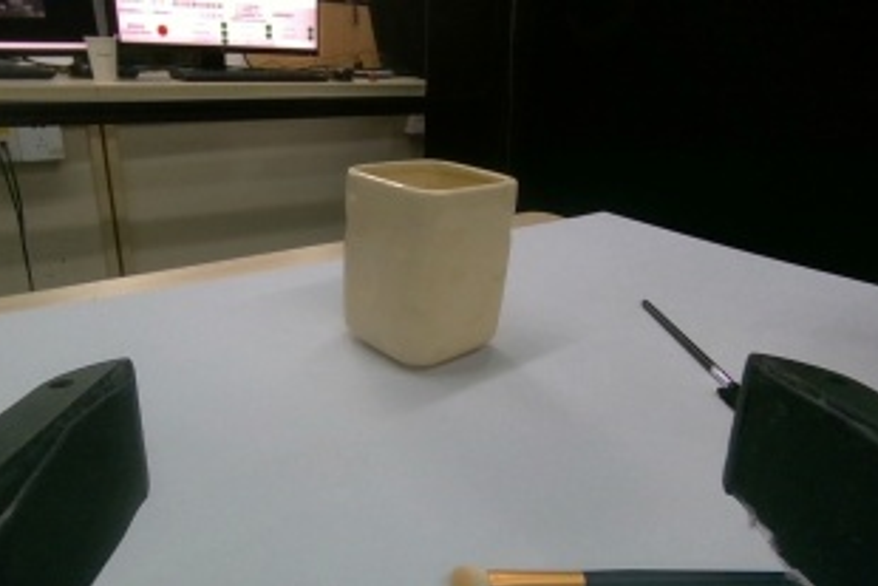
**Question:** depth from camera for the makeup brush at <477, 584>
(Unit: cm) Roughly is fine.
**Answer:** roughly 22 cm

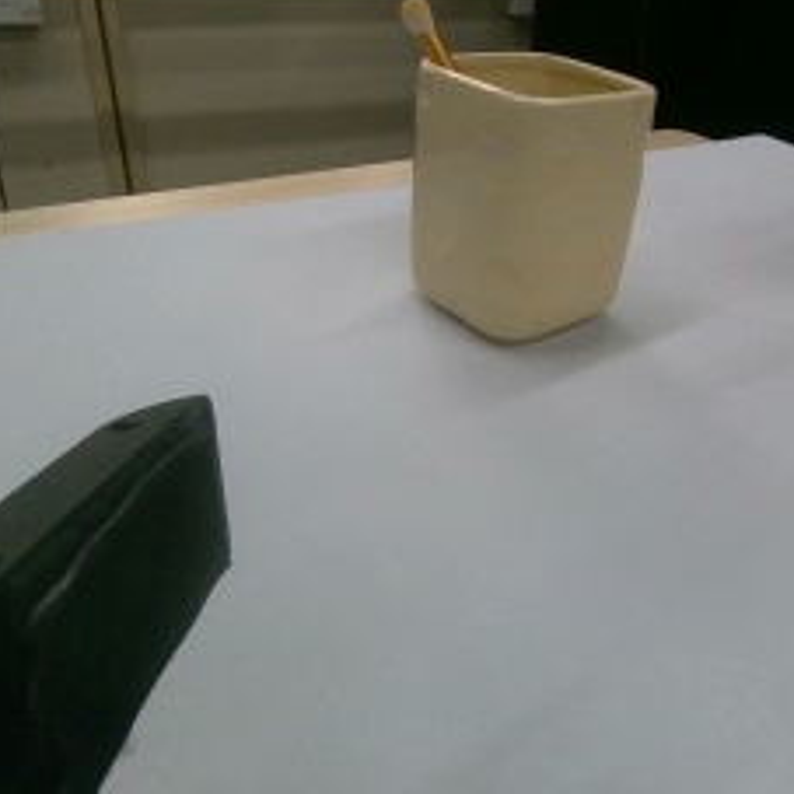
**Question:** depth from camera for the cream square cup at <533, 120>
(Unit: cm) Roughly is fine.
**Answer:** roughly 28 cm

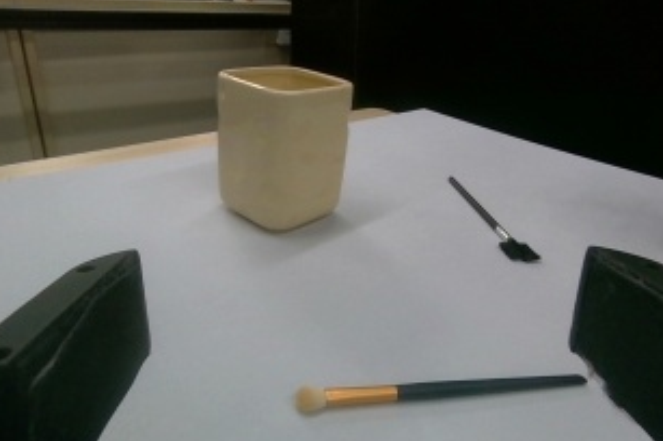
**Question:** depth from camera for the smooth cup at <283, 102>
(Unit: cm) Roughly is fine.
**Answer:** roughly 31 cm

